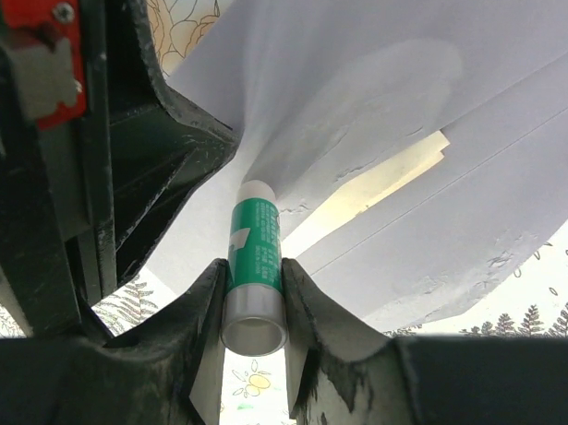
point (166,170) depth estimate: 12.0 centimeters
point (456,191) depth estimate: 16.8 centimeters
point (346,334) depth estimate: 7.8 centimeters
point (316,62) depth estimate: 15.4 centimeters
point (100,199) depth estimate: 7.2 centimeters
point (328,190) depth estimate: 17.6 centimeters
point (508,242) range from camera: 17.5 centimeters
